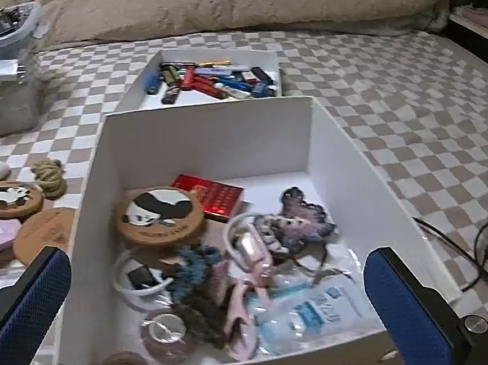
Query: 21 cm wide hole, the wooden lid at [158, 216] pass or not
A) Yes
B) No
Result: A) Yes
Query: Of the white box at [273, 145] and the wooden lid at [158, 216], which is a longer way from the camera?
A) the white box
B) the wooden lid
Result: A) the white box
